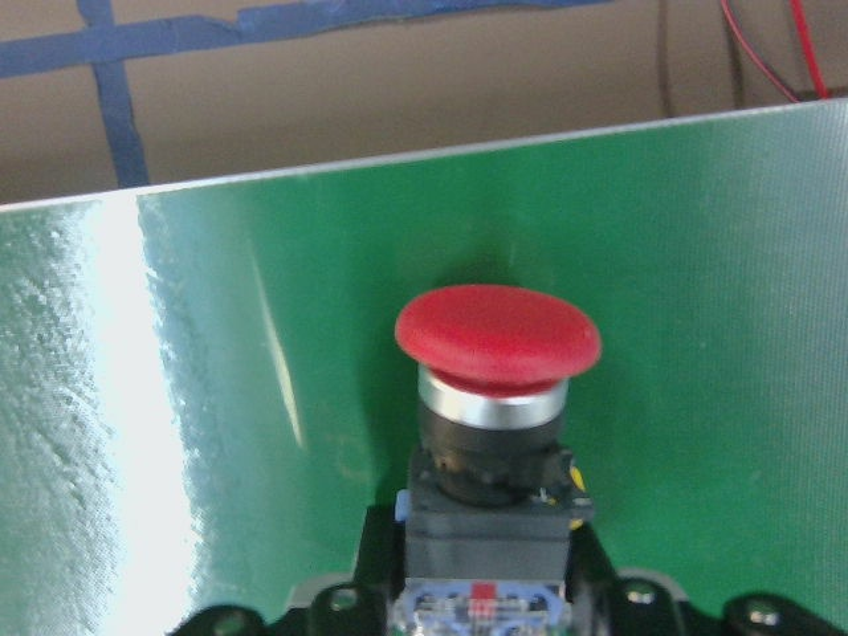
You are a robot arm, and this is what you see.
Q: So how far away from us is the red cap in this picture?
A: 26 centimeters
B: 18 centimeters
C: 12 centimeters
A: C
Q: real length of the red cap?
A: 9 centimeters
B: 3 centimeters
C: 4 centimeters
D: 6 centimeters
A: C
